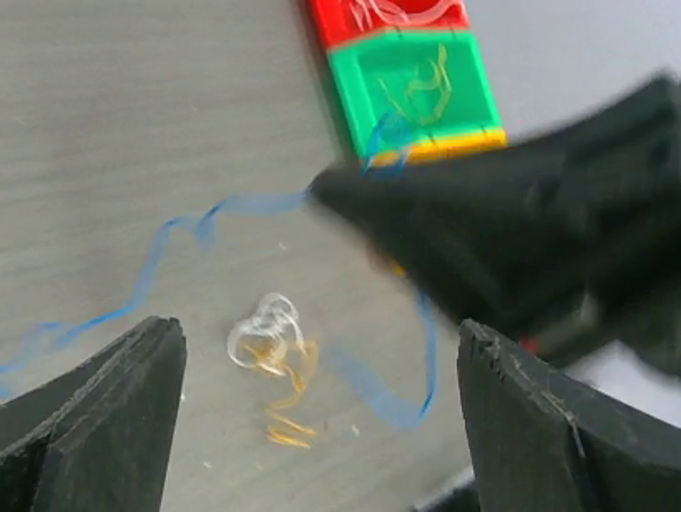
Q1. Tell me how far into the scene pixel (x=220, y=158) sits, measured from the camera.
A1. Roughly 23.9 inches

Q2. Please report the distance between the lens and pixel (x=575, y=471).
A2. Roughly 3.2 inches

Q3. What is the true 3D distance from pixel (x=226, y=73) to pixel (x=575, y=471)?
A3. Roughly 23.8 inches

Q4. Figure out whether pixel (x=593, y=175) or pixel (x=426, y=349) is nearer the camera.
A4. Pixel (x=593, y=175)

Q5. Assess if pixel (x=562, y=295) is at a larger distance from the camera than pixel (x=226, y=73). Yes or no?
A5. No

